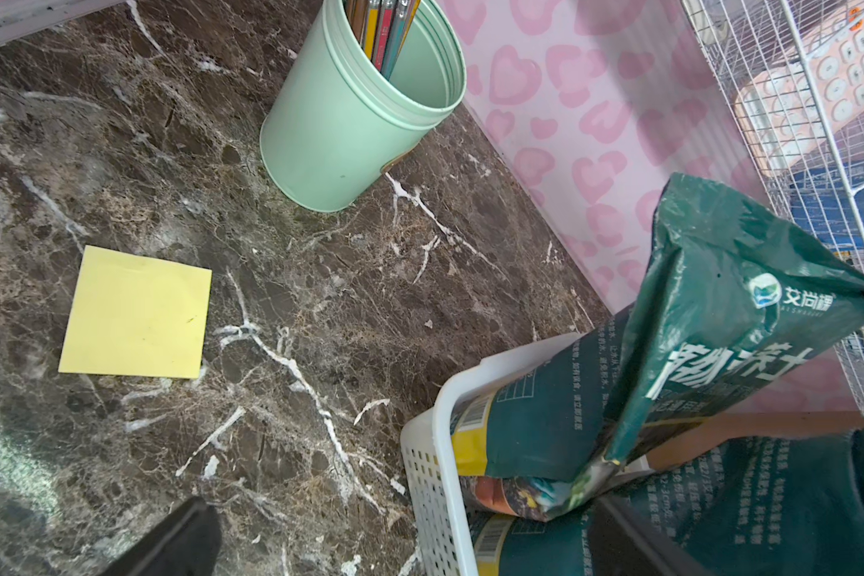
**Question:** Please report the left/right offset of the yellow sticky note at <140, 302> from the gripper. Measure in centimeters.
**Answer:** Roughly 18 cm left.

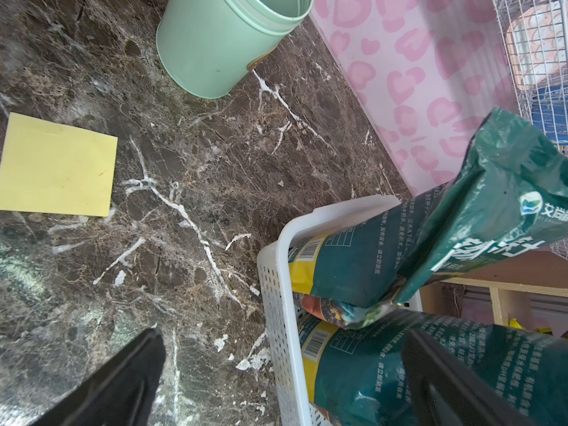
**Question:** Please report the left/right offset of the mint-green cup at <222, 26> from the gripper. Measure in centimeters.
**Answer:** Roughly 5 cm left.

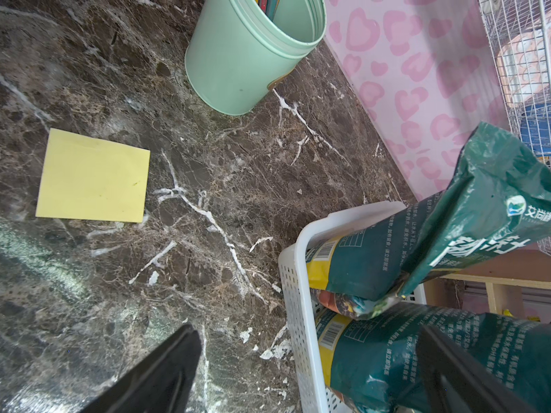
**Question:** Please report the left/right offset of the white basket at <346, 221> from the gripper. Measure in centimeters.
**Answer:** Roughly 5 cm right.

